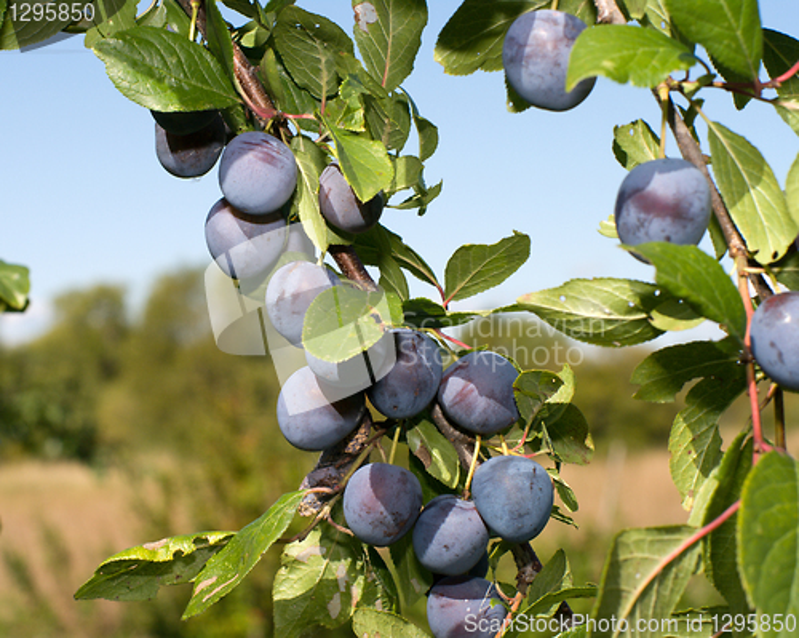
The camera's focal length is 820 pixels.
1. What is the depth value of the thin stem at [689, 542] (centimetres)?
21.7
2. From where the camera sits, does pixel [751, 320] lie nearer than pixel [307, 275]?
Yes.
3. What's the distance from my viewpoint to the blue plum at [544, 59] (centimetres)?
24.5
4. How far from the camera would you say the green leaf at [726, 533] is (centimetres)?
21.7
